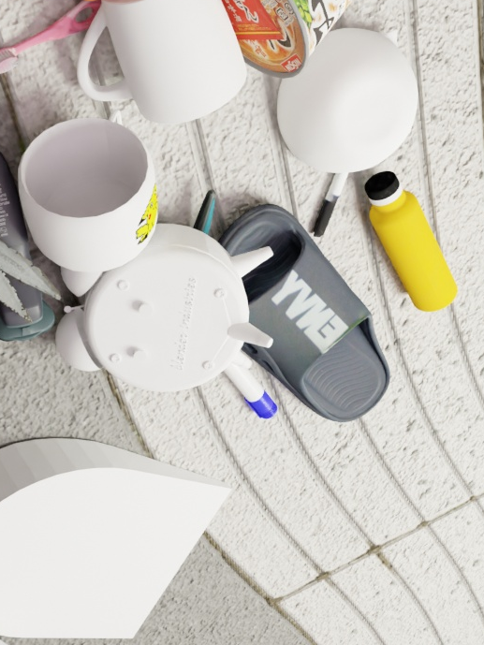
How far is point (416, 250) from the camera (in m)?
0.742
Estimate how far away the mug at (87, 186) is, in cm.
60.4
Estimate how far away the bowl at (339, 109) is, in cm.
67.0
